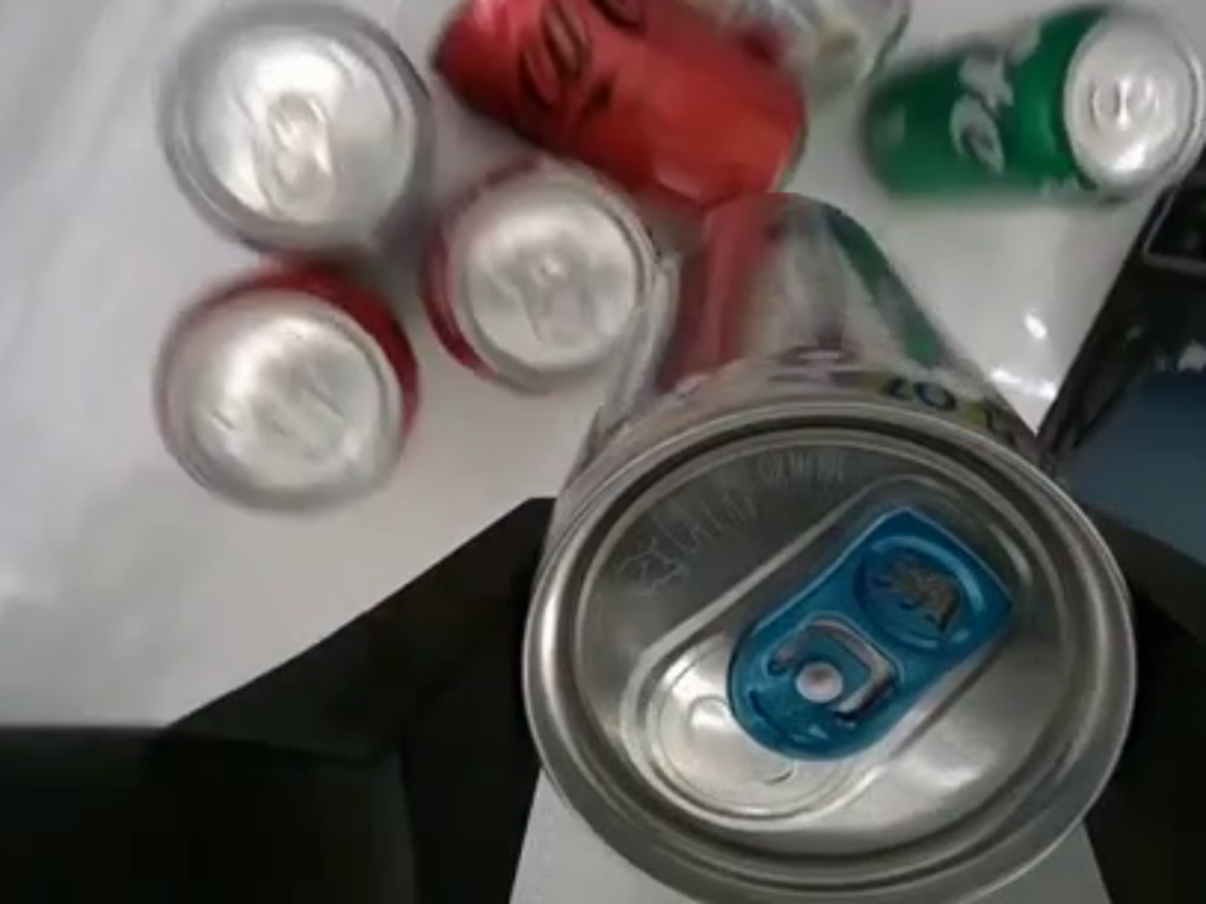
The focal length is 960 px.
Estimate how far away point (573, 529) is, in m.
0.079
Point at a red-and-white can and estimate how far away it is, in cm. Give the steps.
Position in the image: (543, 262)
Endpoints: (486, 375), (586, 174)
Span in pixels = √((586 - 486)² + (375 - 174)²) = 225 px
True span ≈ 5.8 cm
Distance = focal length × true span / span in pixels = 960 × 5.8 / 225 = 24.7 cm
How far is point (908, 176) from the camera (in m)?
0.365
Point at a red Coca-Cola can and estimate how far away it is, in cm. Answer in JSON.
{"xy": [576, 54], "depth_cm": 29.5}
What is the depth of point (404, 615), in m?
0.075
